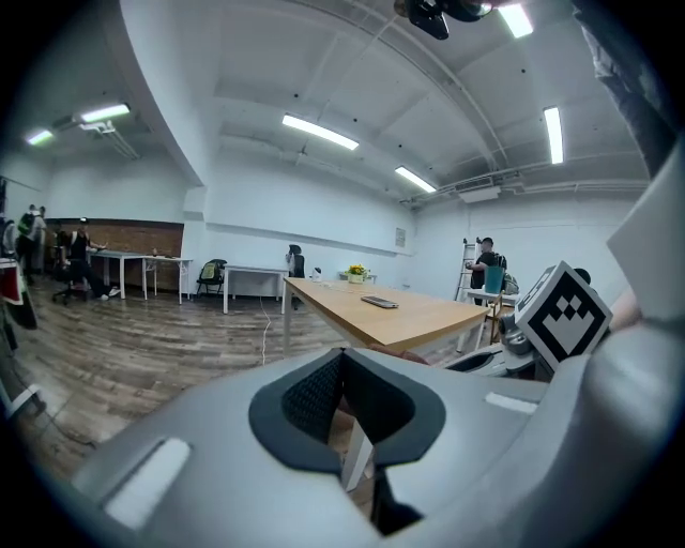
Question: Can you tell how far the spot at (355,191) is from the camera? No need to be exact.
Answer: 383 cm.

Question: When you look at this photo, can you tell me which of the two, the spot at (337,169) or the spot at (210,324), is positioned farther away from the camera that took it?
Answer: The spot at (337,169).

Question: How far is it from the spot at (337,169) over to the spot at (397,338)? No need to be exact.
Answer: 391 cm.

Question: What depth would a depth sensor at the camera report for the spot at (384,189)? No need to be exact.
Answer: 384 cm.

